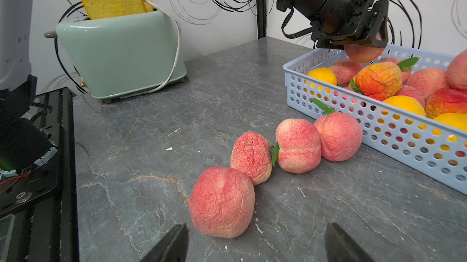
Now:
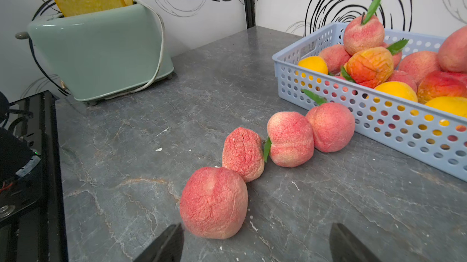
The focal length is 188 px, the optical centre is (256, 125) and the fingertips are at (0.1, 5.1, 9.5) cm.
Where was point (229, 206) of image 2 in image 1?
[237, 205]
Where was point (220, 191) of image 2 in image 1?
[229, 190]
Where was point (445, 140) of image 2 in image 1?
[453, 156]
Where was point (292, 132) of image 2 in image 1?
[300, 138]
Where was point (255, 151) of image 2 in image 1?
[264, 155]
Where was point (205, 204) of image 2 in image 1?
[215, 202]
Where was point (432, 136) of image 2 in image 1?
[440, 151]
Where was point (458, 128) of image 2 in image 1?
[466, 144]
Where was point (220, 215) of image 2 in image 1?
[228, 214]
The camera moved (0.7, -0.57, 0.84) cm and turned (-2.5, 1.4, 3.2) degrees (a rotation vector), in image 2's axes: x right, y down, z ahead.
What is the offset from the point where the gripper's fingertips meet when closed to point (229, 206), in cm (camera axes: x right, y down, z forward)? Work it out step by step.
Match in image 1: (237, 205)
Lens distortion: small
Corrected for the turn = (237, 205) rotated by (2.5, -1.4, -3.2) degrees = (237, 197)
Parallax in y = 197 - 206 = -9 px, too small to triangulate
Depth ≈ 18.4 cm
Right of the camera ≈ -2.7 cm
Down from the camera ≈ 7.4 cm
Offset = (right, down, depth) - fingertips = (-2.7, 7.4, 18.4) - (0.1, 5.1, 9.5) = (-2.8, 2.3, 8.9) cm
Is that point where the fingertips would close? no
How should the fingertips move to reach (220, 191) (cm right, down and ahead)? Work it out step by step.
Match in image 1: (229, 190)
Lens distortion: small
Corrected for the turn = (229, 190) rotated by (2.5, -1.4, -3.2) degrees = (228, 183)
Parallax in x = 228 - 220 = 8 px, too small to triangulate
Depth ≈ 18.6 cm
Right of the camera ≈ -3.6 cm
Down from the camera ≈ 6.1 cm
Offset = (right, down, depth) - fingertips = (-3.6, 6.1, 18.6) - (0.1, 5.1, 9.5) = (-3.7, 1.0, 9.1) cm
Is that point where the fingertips would close? no
